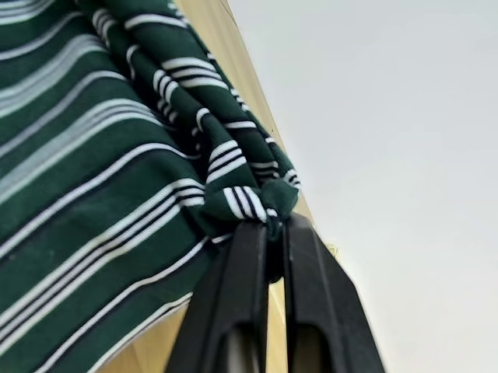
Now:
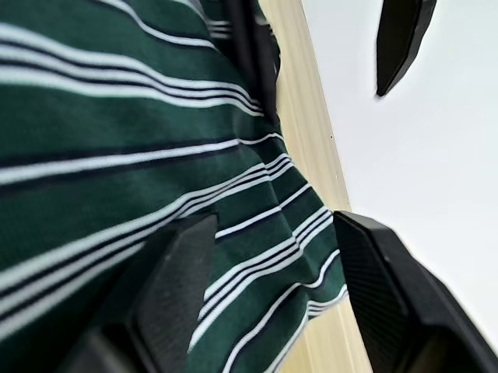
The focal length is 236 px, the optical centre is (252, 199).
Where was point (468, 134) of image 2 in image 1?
[368, 98]
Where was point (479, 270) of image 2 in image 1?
[395, 211]
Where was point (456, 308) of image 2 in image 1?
on the gripper
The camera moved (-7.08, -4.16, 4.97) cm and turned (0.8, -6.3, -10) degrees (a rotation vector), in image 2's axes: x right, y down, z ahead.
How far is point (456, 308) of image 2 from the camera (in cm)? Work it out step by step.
Match in image 1: it moves with the camera, so can't triangulate
Depth by eye: about 5.5 cm
